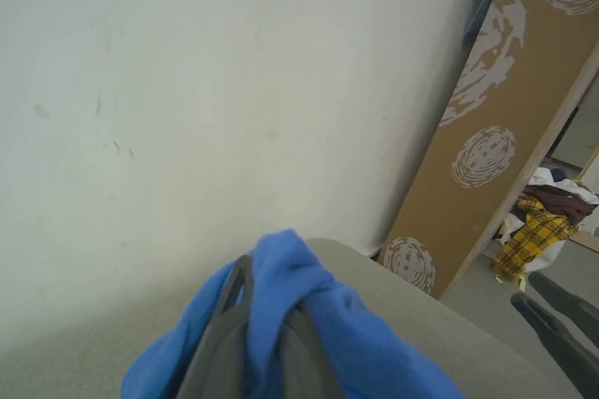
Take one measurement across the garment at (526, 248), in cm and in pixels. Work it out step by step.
True span ≈ 29.2 cm
Opposite edges: (508, 279), (549, 212)
Span in pixels = sqrt((549 - 508)^2 + (279 - 212)^2) = 79 px
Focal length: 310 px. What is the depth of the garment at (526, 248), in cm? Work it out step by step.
Depth = focal length * true span / span in pixels = 310 * 29.2 / 79 = 114.6 cm
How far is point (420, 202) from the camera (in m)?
0.970
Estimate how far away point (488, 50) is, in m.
0.715
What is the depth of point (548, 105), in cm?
66.8
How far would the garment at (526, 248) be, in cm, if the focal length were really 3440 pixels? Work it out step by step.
Depth = focal length * true span / span in pixels = 3440 * 29.2 / 79 = 1271.5 cm
